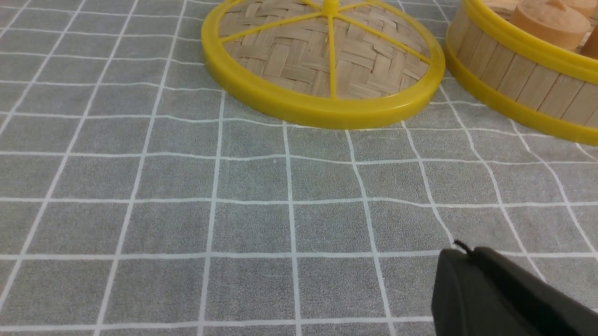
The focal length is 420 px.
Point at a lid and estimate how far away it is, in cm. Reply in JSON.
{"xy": [323, 56], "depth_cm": 34.5}
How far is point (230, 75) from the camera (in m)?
0.33
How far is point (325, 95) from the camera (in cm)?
32.7
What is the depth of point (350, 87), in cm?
33.3
